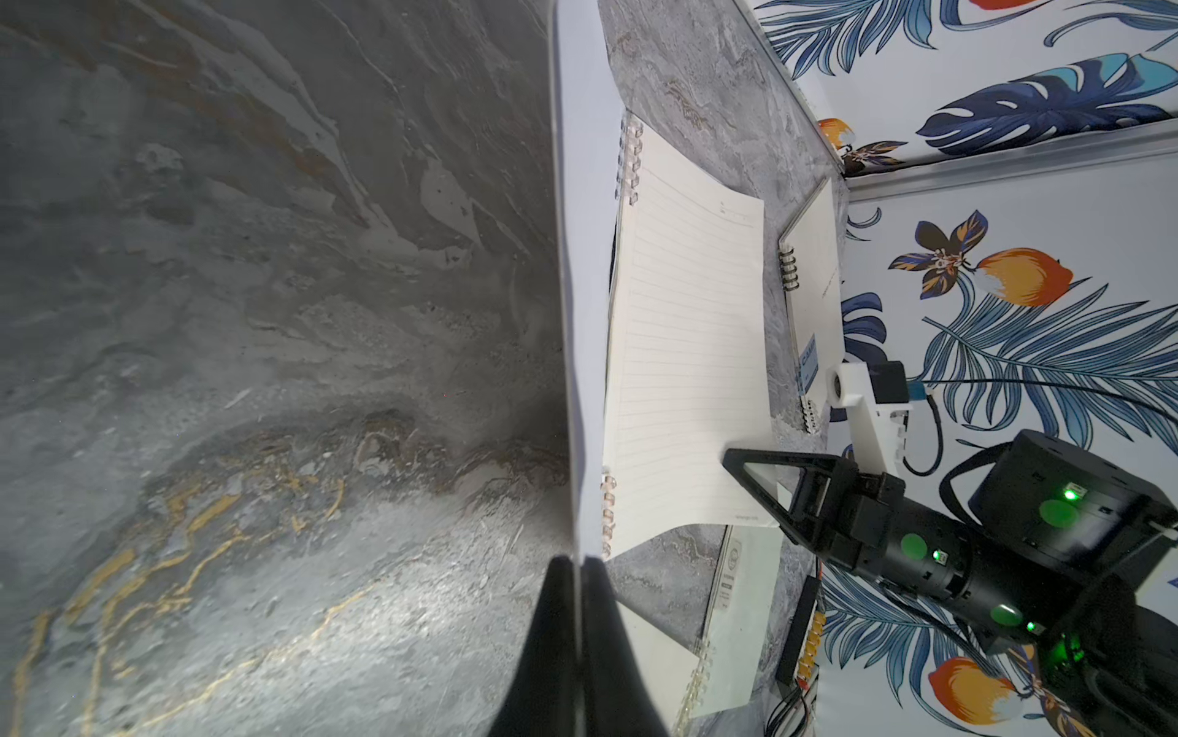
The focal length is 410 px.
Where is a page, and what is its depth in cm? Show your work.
Position in the image: (685, 385)
Endpoints: (678, 152), (691, 522)
Apparent size = √((691 - 678)² + (522 - 152)²) = 370 px
Physical size ≈ 27.3 cm
Depth = focal length × physical size / apparent size = 410 × 27.3 / 370 = 30.3 cm
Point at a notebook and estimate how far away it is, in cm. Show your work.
Position in the image: (807, 247)
Endpoints: (805, 205), (820, 429)
Apparent size = √((820 - 805)² + (429 - 205)²) = 225 px
Physical size ≈ 28.7 cm
Depth = focal length × physical size / apparent size = 410 × 28.7 / 225 = 52.3 cm
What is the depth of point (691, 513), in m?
0.343
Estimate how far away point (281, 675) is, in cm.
14.4
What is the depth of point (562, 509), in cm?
23.6
